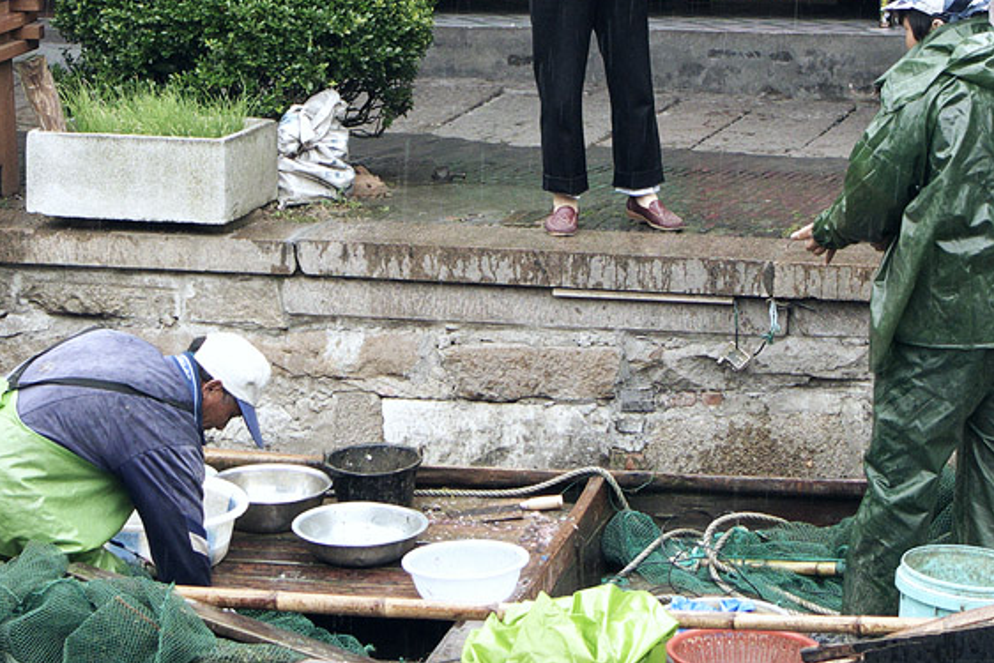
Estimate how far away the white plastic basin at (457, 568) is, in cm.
634.4
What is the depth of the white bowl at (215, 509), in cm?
655.1
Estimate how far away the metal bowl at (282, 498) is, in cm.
702.3
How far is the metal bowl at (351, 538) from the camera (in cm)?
673.4
